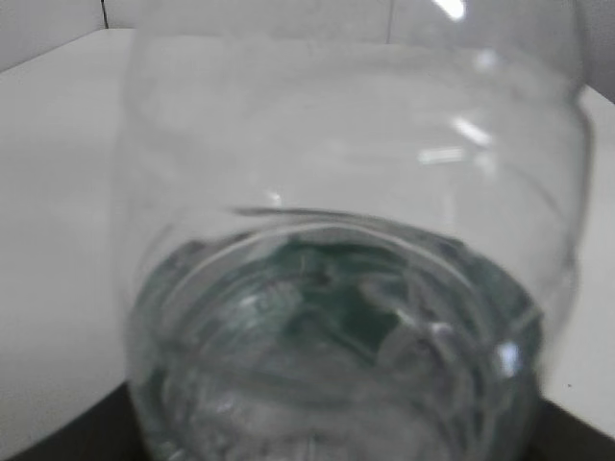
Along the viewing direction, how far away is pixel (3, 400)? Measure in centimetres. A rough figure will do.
15 centimeters.

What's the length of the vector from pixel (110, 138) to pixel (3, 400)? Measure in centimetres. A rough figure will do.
22 centimeters.

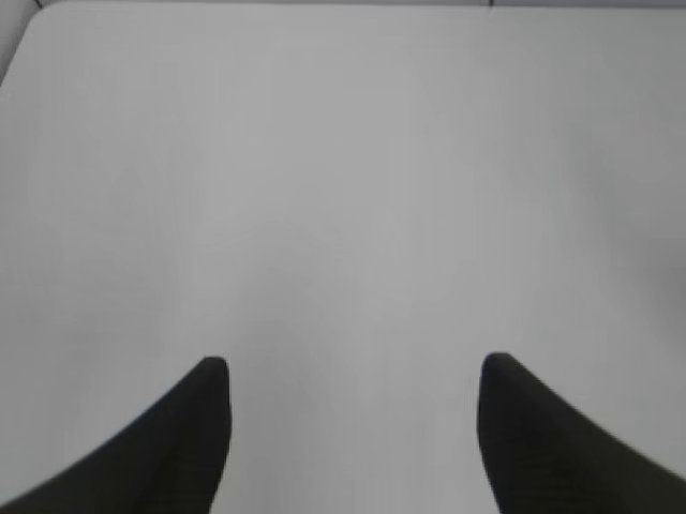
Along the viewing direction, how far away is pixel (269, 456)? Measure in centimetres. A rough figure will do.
30 centimeters.

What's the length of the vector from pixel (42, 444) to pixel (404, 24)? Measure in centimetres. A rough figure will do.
39 centimeters.

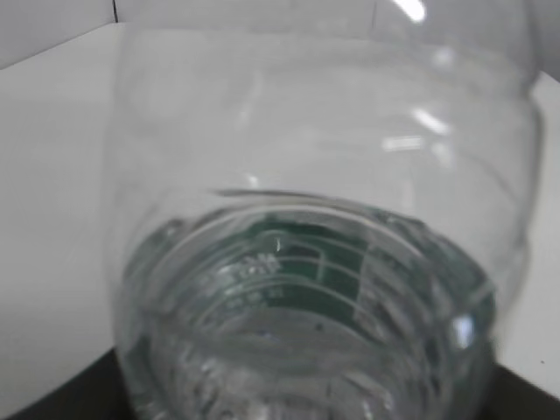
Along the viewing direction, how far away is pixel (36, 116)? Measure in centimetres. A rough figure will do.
33 centimeters.

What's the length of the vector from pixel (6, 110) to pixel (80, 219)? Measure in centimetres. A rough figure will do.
18 centimeters.

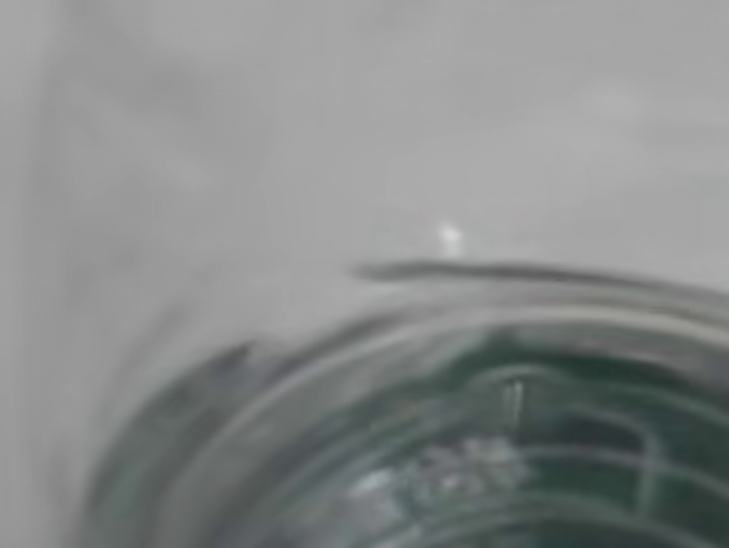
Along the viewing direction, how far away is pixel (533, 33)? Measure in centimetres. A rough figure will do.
36 centimeters.

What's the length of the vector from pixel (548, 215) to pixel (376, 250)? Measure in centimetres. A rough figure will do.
4 centimeters.

